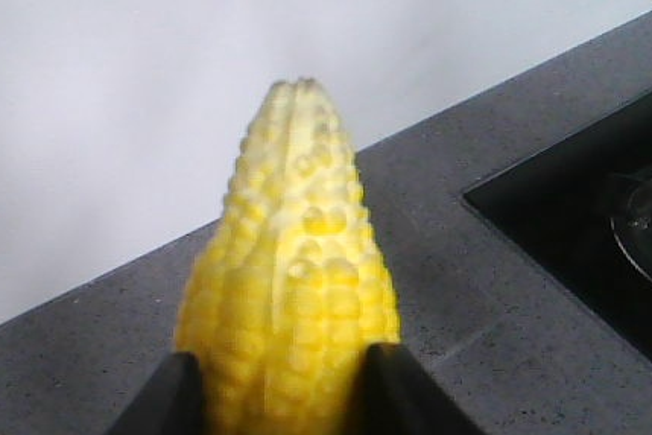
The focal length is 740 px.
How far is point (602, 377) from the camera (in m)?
0.58
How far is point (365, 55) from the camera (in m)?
0.66
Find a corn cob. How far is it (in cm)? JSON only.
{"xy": [289, 295], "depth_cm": 10.6}
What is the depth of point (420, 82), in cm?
73.6
